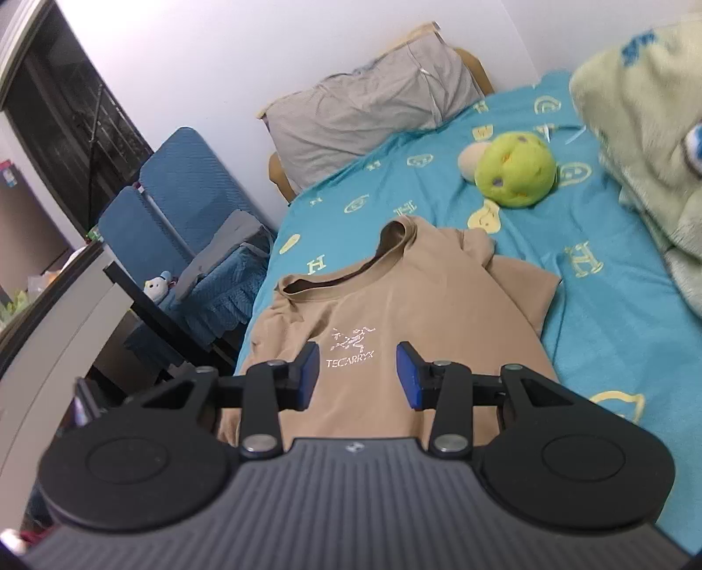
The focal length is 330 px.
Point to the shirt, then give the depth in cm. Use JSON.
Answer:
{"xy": [408, 303], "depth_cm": 37.7}

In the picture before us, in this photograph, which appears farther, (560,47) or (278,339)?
(560,47)

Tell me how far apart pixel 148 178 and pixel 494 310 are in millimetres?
1412

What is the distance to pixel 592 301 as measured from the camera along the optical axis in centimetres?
26.6

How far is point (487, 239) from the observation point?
1.204 ft

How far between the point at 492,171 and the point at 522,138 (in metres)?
0.076

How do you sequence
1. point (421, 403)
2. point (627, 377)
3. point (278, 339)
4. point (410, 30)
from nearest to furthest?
1. point (421, 403)
2. point (627, 377)
3. point (278, 339)
4. point (410, 30)

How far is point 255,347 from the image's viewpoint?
1.635ft

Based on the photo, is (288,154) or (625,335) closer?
(625,335)

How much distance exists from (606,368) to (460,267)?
188 mm

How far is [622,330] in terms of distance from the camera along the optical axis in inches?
8.82

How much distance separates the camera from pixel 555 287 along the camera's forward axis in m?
0.267

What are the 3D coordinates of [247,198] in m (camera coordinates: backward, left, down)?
(-1.280, 0.455, -0.306)

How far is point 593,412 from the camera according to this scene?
5.7cm

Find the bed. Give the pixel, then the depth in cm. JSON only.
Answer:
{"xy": [584, 333], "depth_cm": 24.3}

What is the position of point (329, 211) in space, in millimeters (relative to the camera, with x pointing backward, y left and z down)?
(-828, 72, -157)

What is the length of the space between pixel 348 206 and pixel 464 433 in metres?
0.757

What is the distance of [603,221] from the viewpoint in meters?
0.321

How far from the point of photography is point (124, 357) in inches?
50.44
